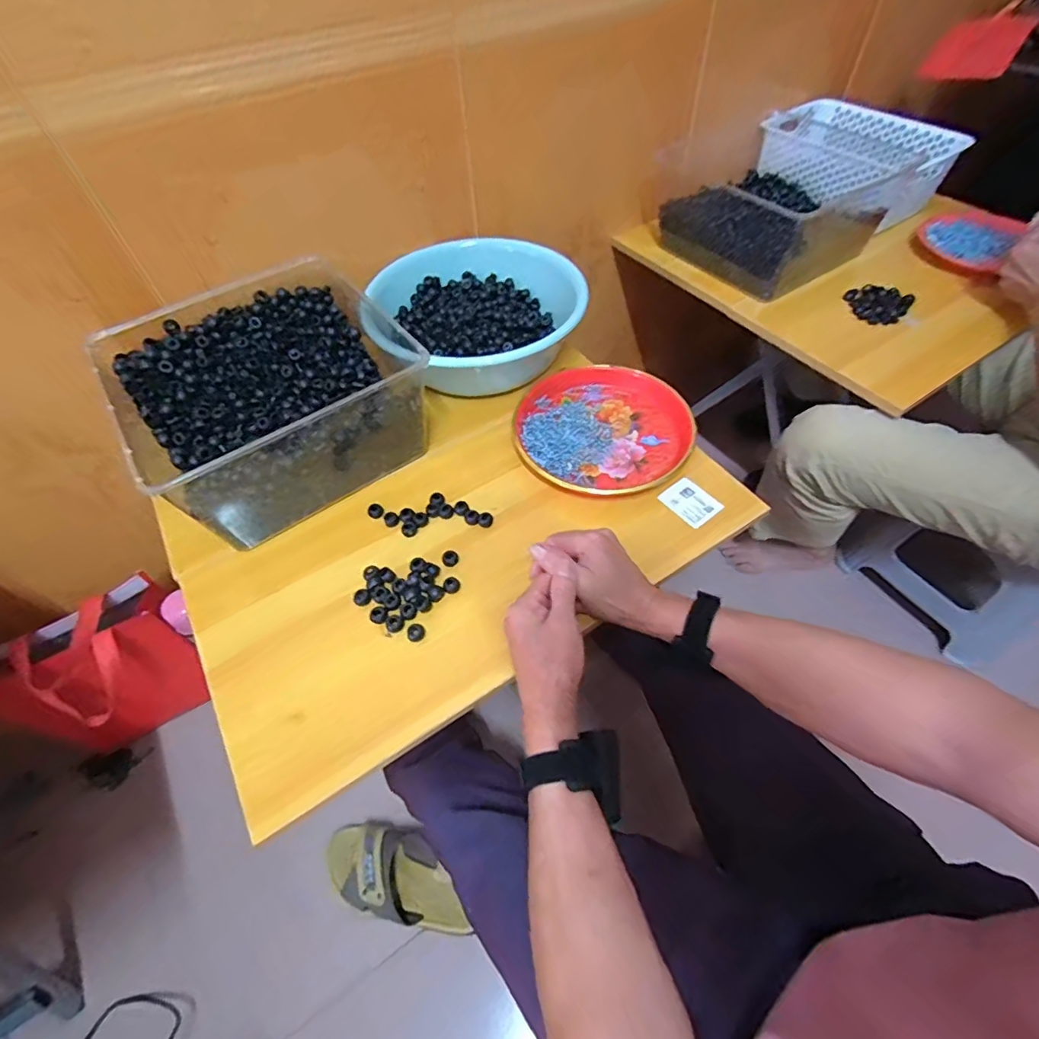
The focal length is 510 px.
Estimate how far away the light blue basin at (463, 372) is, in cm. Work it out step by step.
Endpoints: (364, 294), (589, 294)
Physical size ≈ 32.0 cm
Size in pixels = 589 − 364 = 225 px
Depth = focal length × physical size ÷ size in pixels = 510 × 32.0 ÷ 225 = 72.5 cm
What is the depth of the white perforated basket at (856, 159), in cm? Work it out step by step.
Endpoints: (759, 123), (948, 172)
Physical size ≈ 35.6 cm
Size in pixels = √((948 − 759)² + (172 − 123)²) = 195 px
Depth = focal length × physical size ÷ size in pixels = 510 × 35.6 ÷ 195 = 93.1 cm
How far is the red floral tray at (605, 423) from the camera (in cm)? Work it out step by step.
Endpoints: (514, 431), (697, 431)
Physical size ≈ 23.1 cm
Size in pixels = 697 − 514 = 183 px
Depth = focal length × physical size ÷ size in pixels = 510 × 23.1 ÷ 183 = 64.4 cm
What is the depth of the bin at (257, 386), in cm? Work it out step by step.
Endpoints: (127, 463), (424, 350)
Physical size ≈ 38.9 cm
Size in pixels = √((424 − 127)² + (463 − 350)²) = 318 px
Depth = focal length × physical size ÷ size in pixels = 510 × 38.9 ÷ 318 = 62.4 cm
